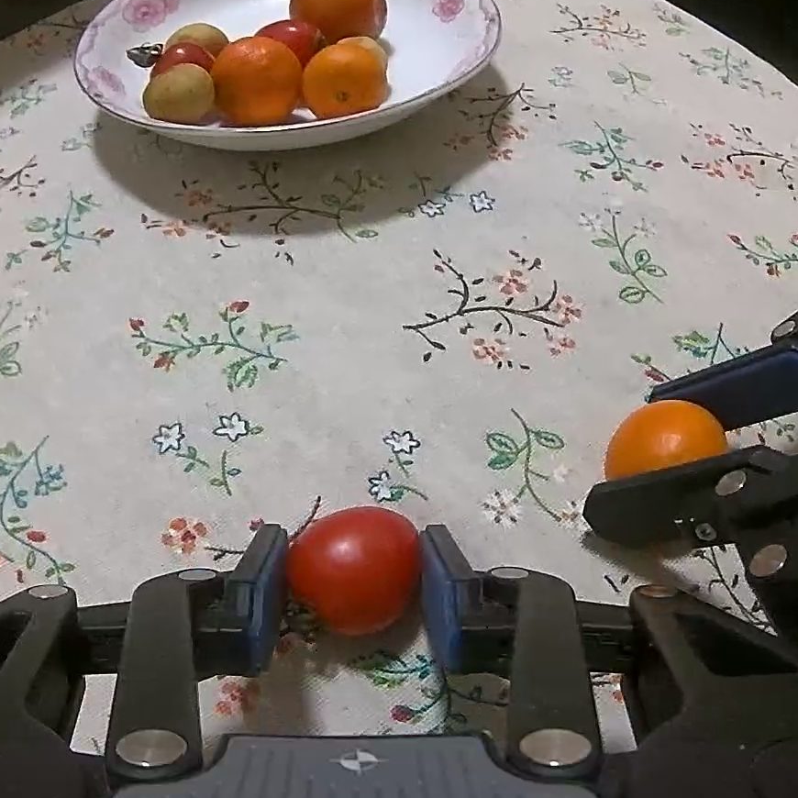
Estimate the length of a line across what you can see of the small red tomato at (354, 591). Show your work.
Physical size ≈ 2.9 cm
Edges: (354, 507), (354, 637)
Size in pixels = 637 - 507 = 130 px
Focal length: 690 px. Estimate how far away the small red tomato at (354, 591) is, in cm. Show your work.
Depth = focal length · physical size / size in pixels = 690 · 2.9 / 130 = 15.4 cm
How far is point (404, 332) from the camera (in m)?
0.21
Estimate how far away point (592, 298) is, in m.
0.21
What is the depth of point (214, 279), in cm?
22.0
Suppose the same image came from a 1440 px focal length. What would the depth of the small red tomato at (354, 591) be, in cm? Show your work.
Depth = focal length · physical size / size in pixels = 1440 · 2.9 / 130 = 32.1 cm
